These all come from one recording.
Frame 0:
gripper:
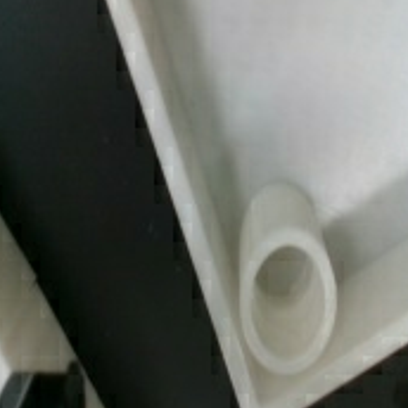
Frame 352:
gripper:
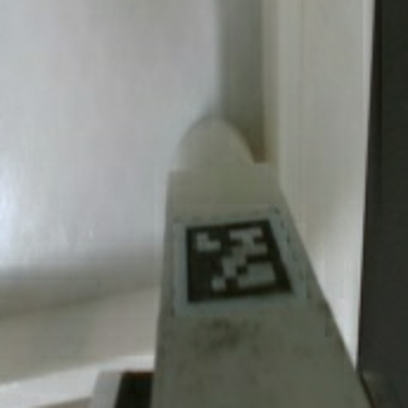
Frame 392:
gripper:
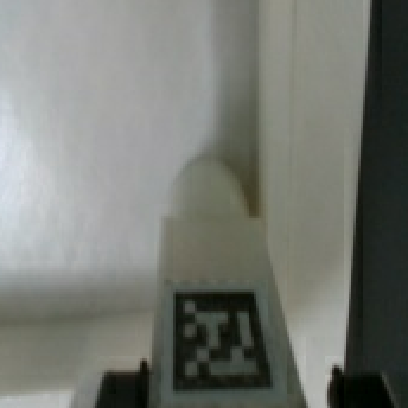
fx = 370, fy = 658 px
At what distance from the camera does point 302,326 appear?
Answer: 12.2 cm
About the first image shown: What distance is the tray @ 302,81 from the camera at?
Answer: 13.5 cm
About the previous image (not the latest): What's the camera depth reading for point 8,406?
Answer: 12.1 cm
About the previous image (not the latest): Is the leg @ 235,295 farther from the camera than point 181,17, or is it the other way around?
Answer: Point 181,17
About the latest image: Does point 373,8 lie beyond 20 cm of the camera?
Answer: No
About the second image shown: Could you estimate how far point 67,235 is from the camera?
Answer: 13.6 cm
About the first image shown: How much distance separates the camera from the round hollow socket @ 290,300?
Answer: 14.8 cm
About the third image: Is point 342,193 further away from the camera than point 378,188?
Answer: No
